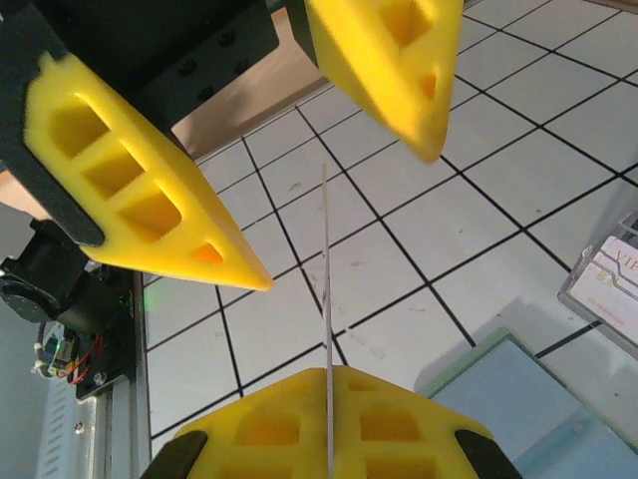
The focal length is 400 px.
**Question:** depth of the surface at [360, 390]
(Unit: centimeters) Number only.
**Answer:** 7.9

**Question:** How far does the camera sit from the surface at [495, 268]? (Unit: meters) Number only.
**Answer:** 0.345

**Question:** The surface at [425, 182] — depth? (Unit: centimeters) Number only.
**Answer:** 43.7

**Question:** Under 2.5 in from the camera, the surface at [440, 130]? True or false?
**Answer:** false

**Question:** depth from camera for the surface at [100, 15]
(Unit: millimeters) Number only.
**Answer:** 96

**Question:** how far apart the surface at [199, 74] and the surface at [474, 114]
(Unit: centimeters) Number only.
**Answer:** 42.3

